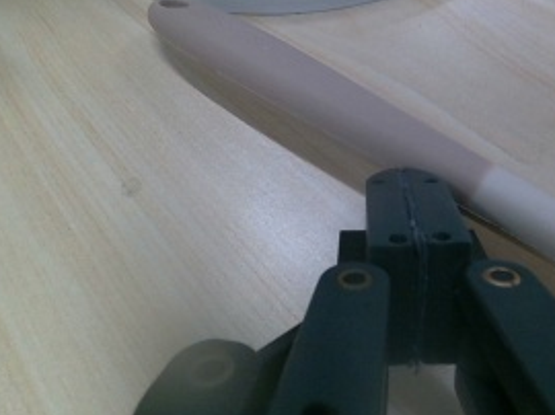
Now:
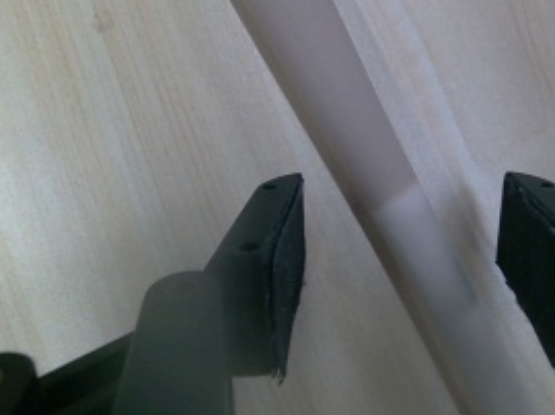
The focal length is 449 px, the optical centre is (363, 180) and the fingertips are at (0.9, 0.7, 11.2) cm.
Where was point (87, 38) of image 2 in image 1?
[118, 205]
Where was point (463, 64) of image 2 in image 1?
[463, 95]
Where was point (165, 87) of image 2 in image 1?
[205, 218]
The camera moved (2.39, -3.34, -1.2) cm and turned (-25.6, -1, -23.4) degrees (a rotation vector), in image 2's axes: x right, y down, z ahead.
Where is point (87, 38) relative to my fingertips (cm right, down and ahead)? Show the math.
Match in image 1: (118, 205)
Lens distortion: small
Corrected for the turn = (118, 205) rotated by (25.6, 1, 23.4) degrees = (152, -115)
Shift in y = -115 − 38 = -153 px
Pixels from centre = -115 − 180 = -295 px
Depth = (focal length × move down − pixels from centre × move ahead) ÷ shift = (449 × (-3.34) − (-295) × (-1.2)) ÷ (-153) = (-1499.66 − 354) ÷ (-153) = -1853.66 ÷ (-153) = 12.1 cm
Right of the camera = (x − centre x) × depth ÷ focal length = (87 − 363) × 12.1 ÷ 449 = -7.4 cm
Down from the camera = (y − centre y) × depth ÷ focal length = (38 − 180) × 12.1 ÷ 449 = -3.8 cm
Offset = (right, down, depth) − fingertips = (-7.4, -3.8, 12.1) − (0.9, 0.7, 11.2) = (-8.3, -4.5, 0.9) cm
Between the fingers? no
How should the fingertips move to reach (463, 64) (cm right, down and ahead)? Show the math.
Match in image 1: (463, 95)
Lens distortion: small
Corrected for the turn = (463, 95) rotated by (25.6, 1, 23.4) degrees = (567, -80)
Shift in y = -80 − 64 = -144 px
Pixels from centre = -80 − 180 = -260 px
Depth = (focal length × move down − pixels from centre × move ahead) ÷ shift = (449 × (-3.34) − (-260) × (-1.2)) ÷ (-144) = (-1499.66 − 312) ÷ (-144) = -1811.66 ÷ (-144) = 12.6 cm
Right of the camera = (x − centre x) × depth ÷ focal length = (463 − 363) × 12.6 ÷ 449 = 2.8 cm
Down from the camera = (y − centre y) × depth ÷ focal length = (64 − 180) × 12.6 ÷ 449 = -3.3 cm
Offset = (right, down, depth) − fingertips = (2.8, -3.3, 12.6) − (0.9, 0.7, 11.2) = (1.9, -4.0, 1.4) cm
Between the fingers? no
